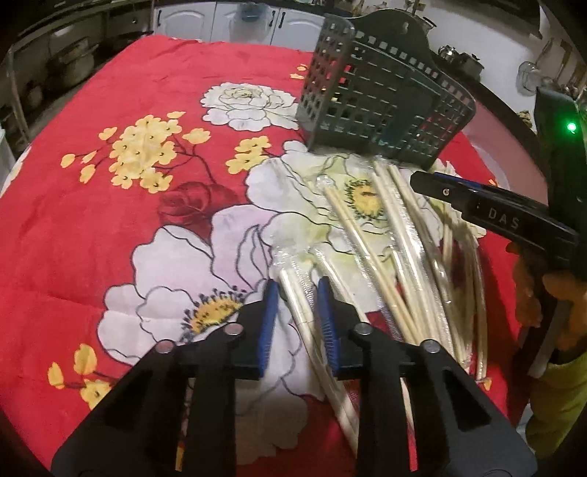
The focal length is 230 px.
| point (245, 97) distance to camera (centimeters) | 20.6 |
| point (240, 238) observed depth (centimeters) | 12.7 |
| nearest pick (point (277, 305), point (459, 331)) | point (277, 305) |
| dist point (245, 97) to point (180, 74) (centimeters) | 11.5 |
